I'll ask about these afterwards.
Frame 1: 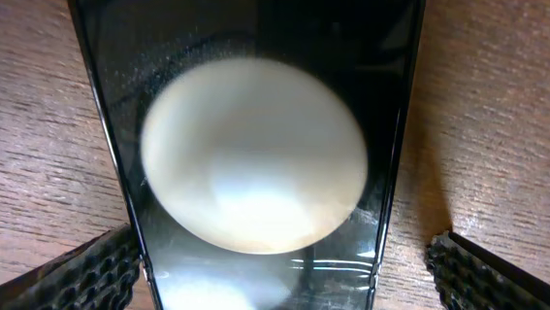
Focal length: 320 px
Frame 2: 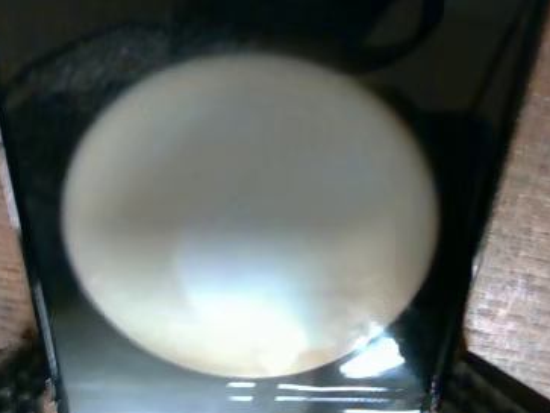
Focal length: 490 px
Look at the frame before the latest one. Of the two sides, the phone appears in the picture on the left.
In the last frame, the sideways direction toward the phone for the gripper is right.
